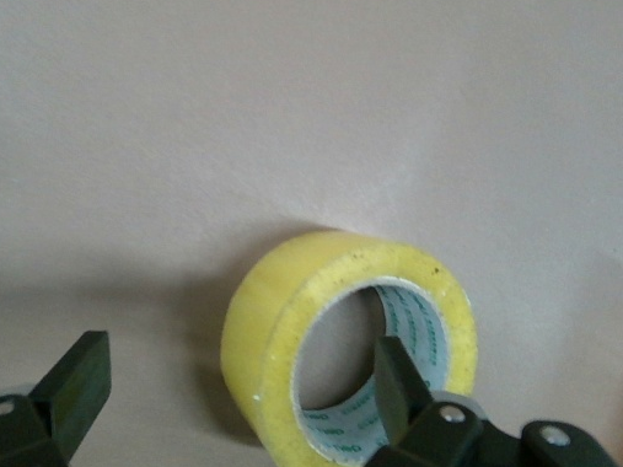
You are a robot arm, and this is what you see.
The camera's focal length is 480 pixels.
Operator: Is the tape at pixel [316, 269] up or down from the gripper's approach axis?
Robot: Move the gripper up.
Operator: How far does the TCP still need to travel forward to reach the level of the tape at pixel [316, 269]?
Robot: Close to 2.3 centimetres.
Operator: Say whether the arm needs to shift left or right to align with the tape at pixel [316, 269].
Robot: Pretty sure it's right.
